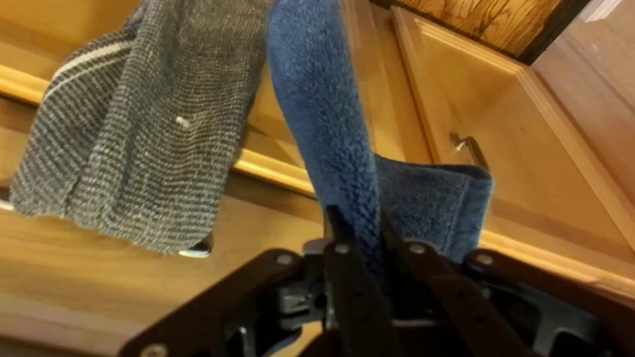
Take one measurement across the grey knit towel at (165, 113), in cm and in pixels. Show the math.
Physical size ≈ 11.5 cm
Edges: (53, 77), (240, 138)
Size in pixels = sqrt((240 - 53)^2 + (138 - 77)^2) = 197 px
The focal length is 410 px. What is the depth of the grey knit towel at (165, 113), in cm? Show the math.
Depth = focal length * physical size / size in pixels = 410 * 11.5 / 197 = 23.9 cm
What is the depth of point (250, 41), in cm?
31.7
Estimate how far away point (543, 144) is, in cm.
60.8
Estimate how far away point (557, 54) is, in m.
0.802
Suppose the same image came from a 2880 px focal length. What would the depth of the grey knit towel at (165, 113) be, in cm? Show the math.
Depth = focal length * physical size / size in pixels = 2880 * 11.5 / 197 = 168.1 cm
